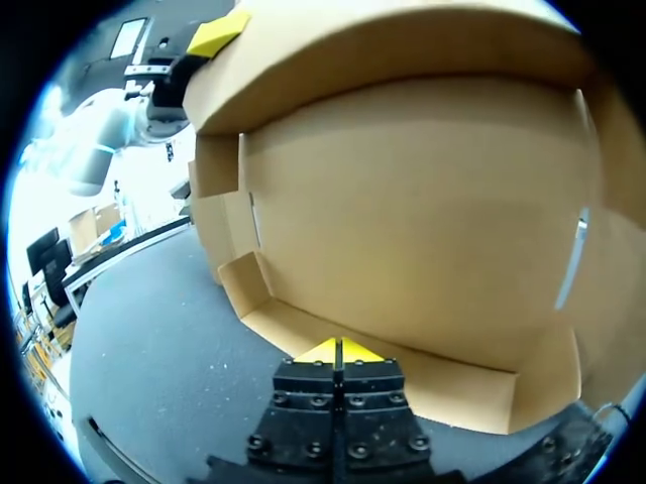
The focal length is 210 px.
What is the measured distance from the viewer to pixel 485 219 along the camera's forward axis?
66 mm

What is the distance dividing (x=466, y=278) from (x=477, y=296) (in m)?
0.01

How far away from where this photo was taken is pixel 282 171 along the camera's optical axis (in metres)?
0.12

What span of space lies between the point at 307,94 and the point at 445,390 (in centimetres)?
15.7

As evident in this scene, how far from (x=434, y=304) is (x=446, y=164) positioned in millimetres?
61

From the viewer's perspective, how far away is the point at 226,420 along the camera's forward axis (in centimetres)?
7.2

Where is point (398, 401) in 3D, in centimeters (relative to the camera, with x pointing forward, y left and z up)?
(6.0, -2.2, -5.1)

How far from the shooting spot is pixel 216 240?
7.34 inches

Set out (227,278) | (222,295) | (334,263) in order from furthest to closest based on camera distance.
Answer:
(222,295) → (227,278) → (334,263)

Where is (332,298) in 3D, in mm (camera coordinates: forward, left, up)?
(126, 3, -24)

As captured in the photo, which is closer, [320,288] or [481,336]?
[481,336]

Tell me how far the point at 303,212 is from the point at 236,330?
100mm

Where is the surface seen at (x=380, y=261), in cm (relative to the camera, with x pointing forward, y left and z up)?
(9.9, -2.0, -0.2)

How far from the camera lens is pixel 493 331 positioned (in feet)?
0.24

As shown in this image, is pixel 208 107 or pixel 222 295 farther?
pixel 222 295

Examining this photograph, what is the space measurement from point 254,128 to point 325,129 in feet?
0.20

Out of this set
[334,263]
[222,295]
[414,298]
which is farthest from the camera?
[222,295]

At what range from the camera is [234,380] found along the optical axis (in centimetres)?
9.8

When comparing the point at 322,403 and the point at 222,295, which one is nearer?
the point at 322,403

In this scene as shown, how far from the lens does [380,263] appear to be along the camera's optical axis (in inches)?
3.91

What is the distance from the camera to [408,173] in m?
0.08

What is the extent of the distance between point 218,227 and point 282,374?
0.16 metres

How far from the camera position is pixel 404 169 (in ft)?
0.26
